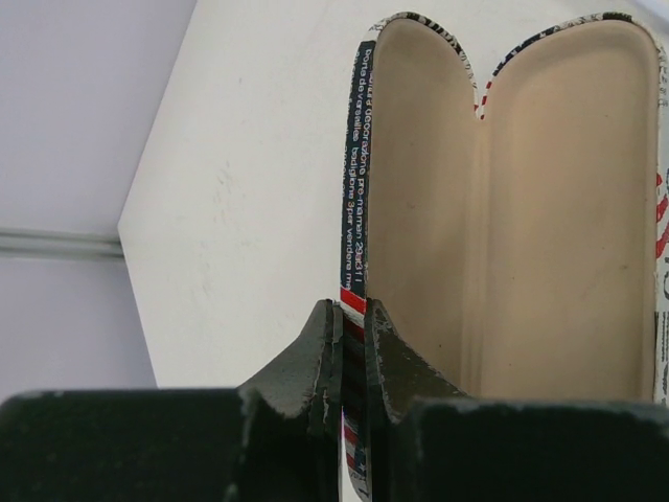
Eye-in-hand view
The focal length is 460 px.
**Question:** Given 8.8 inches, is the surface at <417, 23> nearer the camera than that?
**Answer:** Yes.

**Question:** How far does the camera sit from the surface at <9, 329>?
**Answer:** 25.8 inches.

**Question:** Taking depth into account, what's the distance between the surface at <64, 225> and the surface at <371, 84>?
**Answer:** 29.9 inches.

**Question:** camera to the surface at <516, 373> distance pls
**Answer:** 6.0 inches.

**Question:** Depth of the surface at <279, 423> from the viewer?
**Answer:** 1.6 inches.

